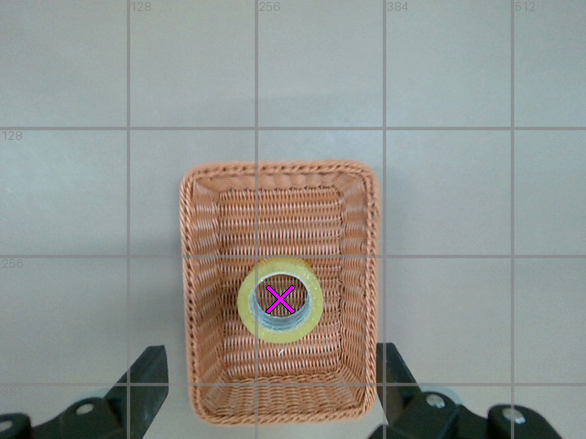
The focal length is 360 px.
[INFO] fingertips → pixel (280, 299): 34 centimeters.
